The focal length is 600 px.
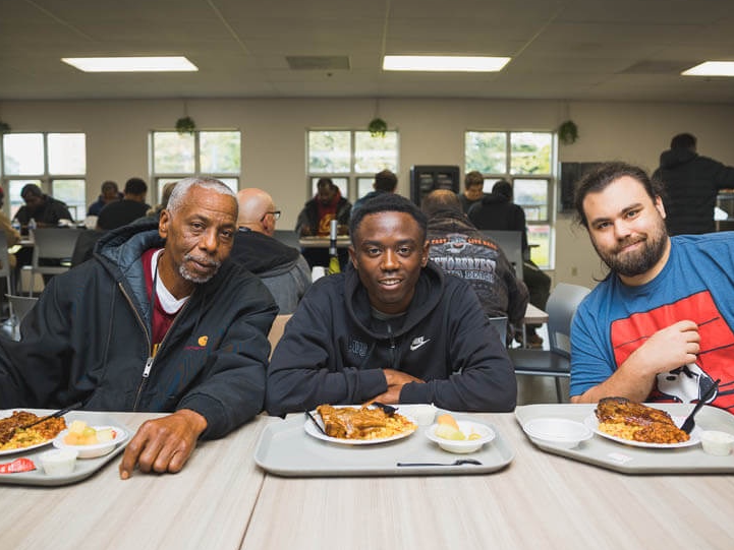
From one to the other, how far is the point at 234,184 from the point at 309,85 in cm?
234

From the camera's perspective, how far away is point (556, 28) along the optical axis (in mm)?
5960

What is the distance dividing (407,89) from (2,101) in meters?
6.71

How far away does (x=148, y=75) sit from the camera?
8.07m

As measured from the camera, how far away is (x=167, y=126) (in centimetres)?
996

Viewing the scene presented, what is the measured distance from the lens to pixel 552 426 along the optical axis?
1.25 metres

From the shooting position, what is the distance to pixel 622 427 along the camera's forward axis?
1.23m

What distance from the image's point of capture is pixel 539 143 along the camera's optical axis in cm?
1026

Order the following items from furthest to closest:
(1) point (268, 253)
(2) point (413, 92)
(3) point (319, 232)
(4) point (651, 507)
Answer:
1. (2) point (413, 92)
2. (3) point (319, 232)
3. (1) point (268, 253)
4. (4) point (651, 507)

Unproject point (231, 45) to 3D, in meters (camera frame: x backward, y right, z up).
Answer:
(-6.57, -1.49, 2.54)

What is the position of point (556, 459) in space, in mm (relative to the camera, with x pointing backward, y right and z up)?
(-1146, 362, -352)

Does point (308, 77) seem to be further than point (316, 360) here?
Yes

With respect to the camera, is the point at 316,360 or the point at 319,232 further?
the point at 319,232

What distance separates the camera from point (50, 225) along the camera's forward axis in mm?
8139

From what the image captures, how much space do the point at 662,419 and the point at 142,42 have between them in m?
6.62

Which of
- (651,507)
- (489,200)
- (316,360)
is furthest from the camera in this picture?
(489,200)

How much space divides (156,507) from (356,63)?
719 centimetres

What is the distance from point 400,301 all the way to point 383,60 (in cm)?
615

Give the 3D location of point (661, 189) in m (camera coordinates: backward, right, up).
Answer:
(-1.76, 0.86, 0.25)

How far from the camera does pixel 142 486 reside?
1022mm

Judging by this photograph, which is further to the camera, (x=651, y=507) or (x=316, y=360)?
(x=316, y=360)

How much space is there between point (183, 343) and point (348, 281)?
1.71 feet

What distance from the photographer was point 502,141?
401 inches
